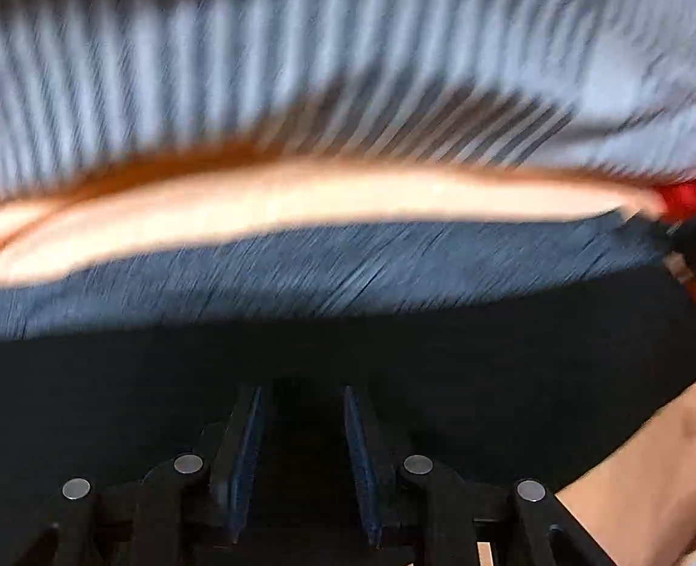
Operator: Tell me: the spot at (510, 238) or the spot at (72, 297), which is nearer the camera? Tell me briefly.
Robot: the spot at (72, 297)
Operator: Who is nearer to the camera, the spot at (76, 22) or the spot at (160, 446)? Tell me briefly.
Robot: Pretty sure it's the spot at (76, 22).
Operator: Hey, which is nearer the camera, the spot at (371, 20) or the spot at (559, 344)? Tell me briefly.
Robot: That would be the spot at (371, 20).
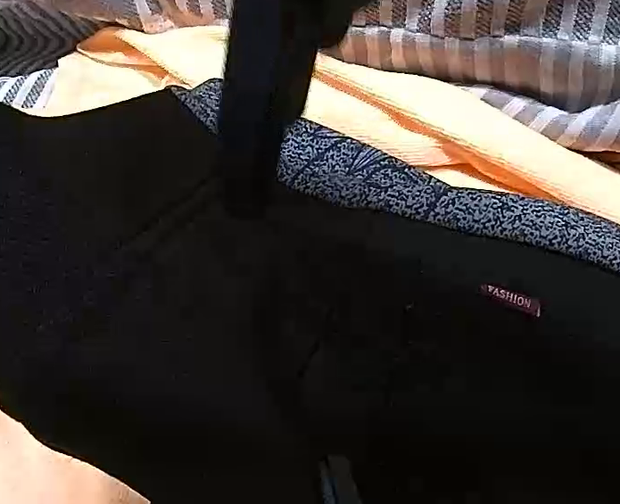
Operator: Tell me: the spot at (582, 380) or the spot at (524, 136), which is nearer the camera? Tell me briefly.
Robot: the spot at (582, 380)
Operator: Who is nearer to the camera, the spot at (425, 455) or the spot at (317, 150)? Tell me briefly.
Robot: Pretty sure it's the spot at (425, 455).
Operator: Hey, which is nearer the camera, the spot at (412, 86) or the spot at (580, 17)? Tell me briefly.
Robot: That would be the spot at (580, 17).
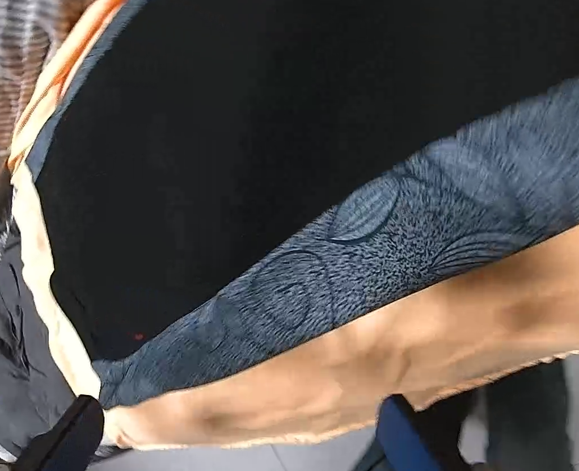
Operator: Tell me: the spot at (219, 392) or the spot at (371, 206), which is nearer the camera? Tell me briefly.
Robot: the spot at (371, 206)
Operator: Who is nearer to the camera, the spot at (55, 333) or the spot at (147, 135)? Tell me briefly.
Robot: Pretty sure it's the spot at (147, 135).
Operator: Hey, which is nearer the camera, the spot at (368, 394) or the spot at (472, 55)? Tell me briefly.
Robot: That would be the spot at (472, 55).
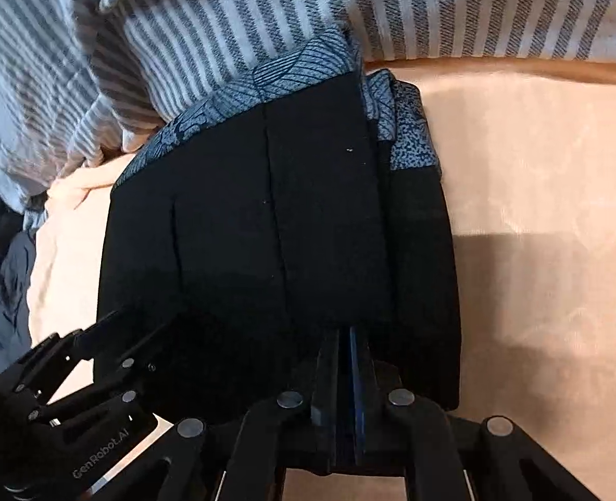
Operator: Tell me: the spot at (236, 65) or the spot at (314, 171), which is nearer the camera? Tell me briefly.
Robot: the spot at (314, 171)
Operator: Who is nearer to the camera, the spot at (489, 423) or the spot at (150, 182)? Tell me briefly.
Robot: Pretty sure it's the spot at (489, 423).
